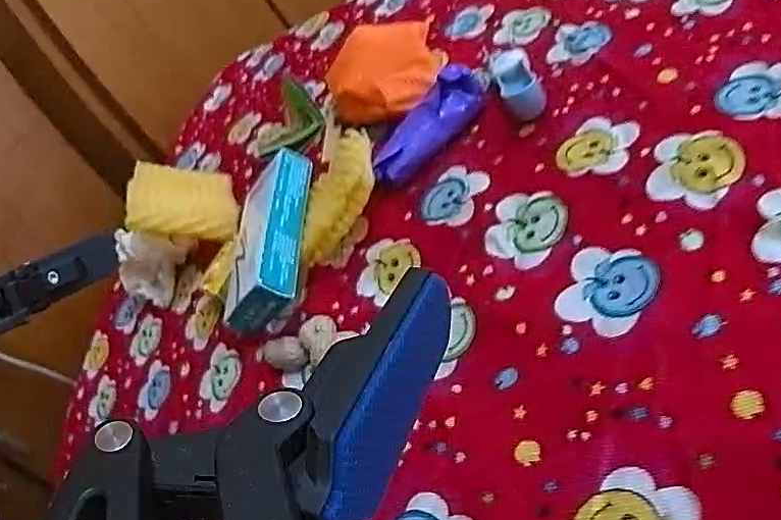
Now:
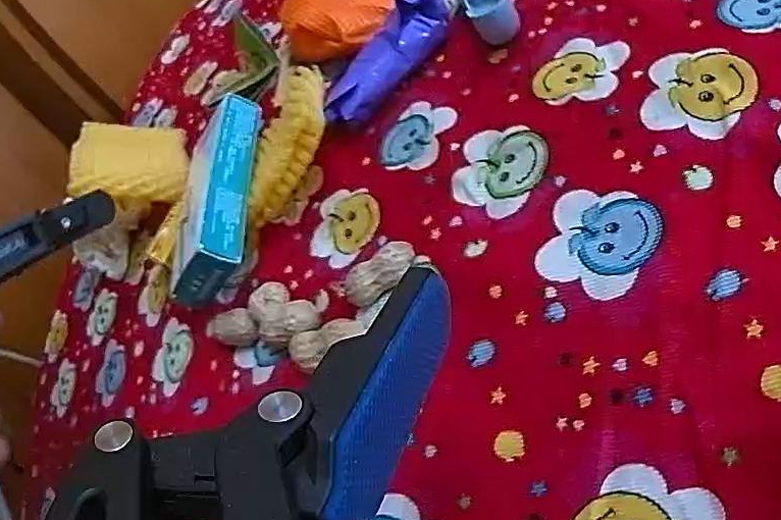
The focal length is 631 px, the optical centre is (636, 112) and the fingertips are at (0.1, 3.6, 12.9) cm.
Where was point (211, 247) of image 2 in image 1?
[269, 282]
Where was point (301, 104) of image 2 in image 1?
[351, 163]
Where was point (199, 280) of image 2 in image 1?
[254, 311]
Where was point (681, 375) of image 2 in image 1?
[670, 397]
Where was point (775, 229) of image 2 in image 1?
[751, 283]
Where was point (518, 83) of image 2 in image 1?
[543, 155]
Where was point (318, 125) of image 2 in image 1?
[368, 183]
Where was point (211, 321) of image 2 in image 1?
[261, 347]
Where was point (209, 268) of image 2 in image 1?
[264, 301]
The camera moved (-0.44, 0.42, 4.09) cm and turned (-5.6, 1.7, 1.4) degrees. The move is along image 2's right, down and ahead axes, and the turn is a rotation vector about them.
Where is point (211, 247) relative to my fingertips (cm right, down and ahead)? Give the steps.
Same point in image 1: (269, 282)
Lens distortion: too large to triangulate
Depth by eye ≈ 19.9 cm
Right of the camera ≈ -16.4 cm
Down from the camera ≈ 5.2 cm
Offset = (right, down, depth) − fingertips = (-16.4, 5.2, 19.9) − (0.1, 3.6, 12.9) = (-16.5, 1.6, 7.0) cm
Between the fingers? no
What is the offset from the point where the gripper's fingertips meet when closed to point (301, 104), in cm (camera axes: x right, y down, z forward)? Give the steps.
Same point in image 1: (351, 163)
Lens distortion: too large to triangulate
Depth by eye ≈ 23.5 cm
Right of the camera ≈ -13.9 cm
Down from the camera ≈ -0.3 cm
Offset = (right, down, depth) − fingertips = (-13.9, -0.3, 23.5) − (0.1, 3.6, 12.9) = (-14.0, -3.9, 10.6) cm
Between the fingers? no
